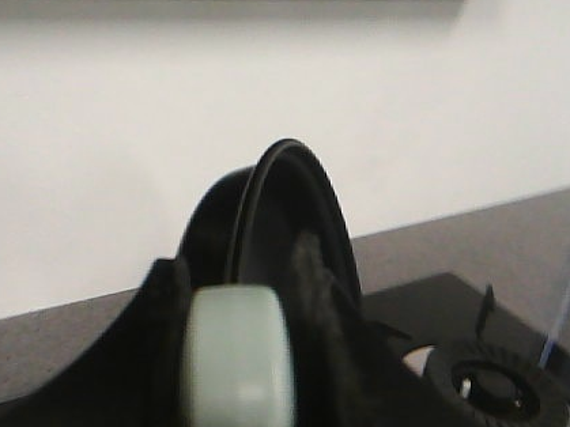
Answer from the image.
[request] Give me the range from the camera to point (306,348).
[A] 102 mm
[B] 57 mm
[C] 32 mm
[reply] [A] 102 mm
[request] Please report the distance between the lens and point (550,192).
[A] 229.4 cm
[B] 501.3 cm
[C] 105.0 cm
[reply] [C] 105.0 cm
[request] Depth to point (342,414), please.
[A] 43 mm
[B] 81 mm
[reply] [B] 81 mm
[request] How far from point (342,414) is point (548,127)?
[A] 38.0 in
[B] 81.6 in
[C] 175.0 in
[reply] [A] 38.0 in
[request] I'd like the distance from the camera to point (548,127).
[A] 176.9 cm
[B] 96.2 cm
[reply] [B] 96.2 cm
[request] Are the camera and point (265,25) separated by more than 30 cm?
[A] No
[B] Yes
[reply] [B] Yes
